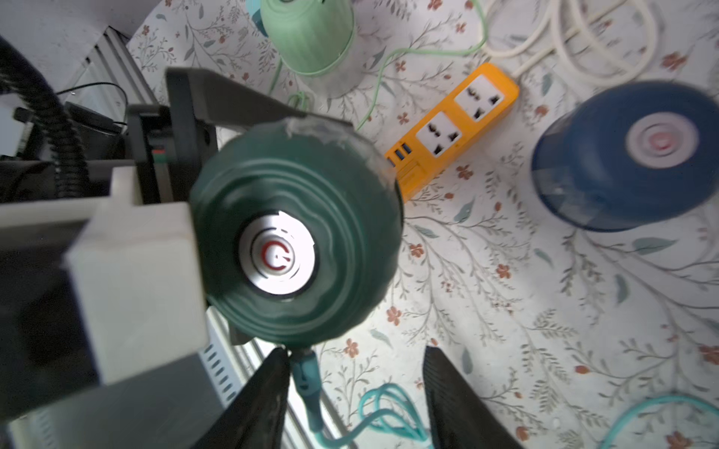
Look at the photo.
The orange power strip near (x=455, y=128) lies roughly 23 centimeters from the fingertips.
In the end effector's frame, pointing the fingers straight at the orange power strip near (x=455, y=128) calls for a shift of 10 centimeters right and 5 centimeters up.
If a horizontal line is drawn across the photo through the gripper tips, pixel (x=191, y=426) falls below it.
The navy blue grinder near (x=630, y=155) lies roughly 19 centimeters from the fingertips.
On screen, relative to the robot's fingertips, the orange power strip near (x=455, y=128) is higher.
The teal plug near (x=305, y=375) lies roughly 2 centimeters from the fingertips.
